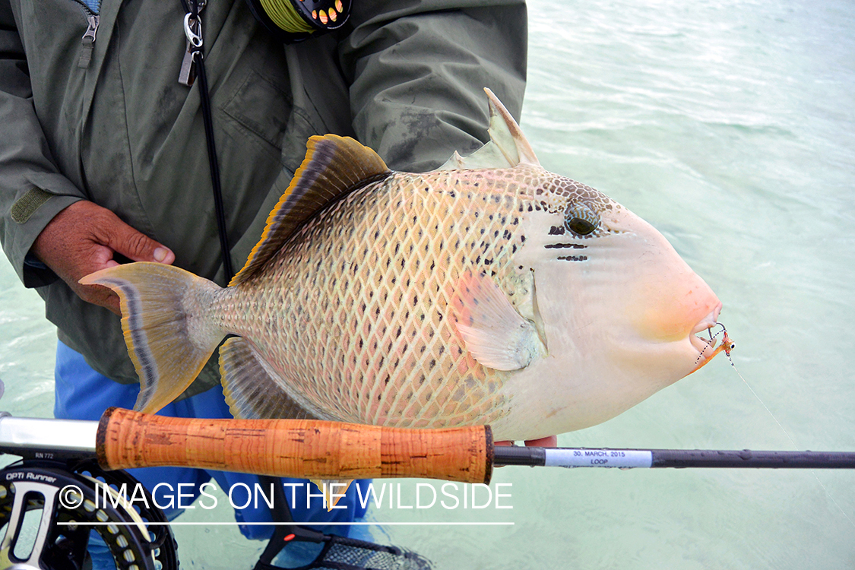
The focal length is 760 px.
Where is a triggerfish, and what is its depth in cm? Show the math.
Position in the image: (429, 301)
Edge pixels: (86, 280), (711, 290)
Apparent size = √((711 - 86)² + (290 - 280)²) = 625 px
Physical size ≈ 47.0 cm
Distance = focal length × physical size / apparent size = 760 × 47.0 / 625 = 57.2 cm
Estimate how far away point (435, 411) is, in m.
0.576
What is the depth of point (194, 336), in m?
0.676
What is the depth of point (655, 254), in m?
0.555
